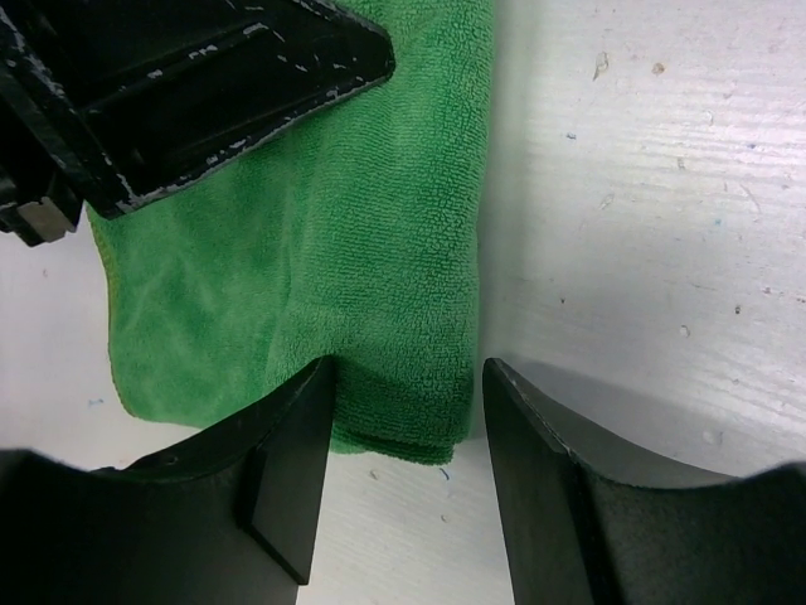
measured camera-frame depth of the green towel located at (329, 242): 0.147 m.
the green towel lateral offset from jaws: 0.024 m left.
